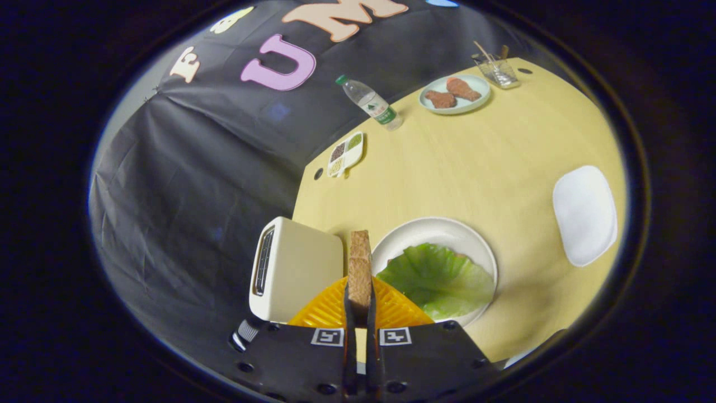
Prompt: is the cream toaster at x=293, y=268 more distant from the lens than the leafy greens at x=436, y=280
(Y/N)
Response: Y

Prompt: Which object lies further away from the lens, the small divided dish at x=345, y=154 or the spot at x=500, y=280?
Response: small divided dish at x=345, y=154

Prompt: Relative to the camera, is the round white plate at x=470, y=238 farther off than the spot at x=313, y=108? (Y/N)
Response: N

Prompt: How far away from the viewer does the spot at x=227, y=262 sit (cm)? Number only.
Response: 64.8

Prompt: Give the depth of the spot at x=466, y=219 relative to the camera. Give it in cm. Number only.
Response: 24.2

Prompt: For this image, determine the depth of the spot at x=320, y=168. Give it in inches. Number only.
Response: 28.2

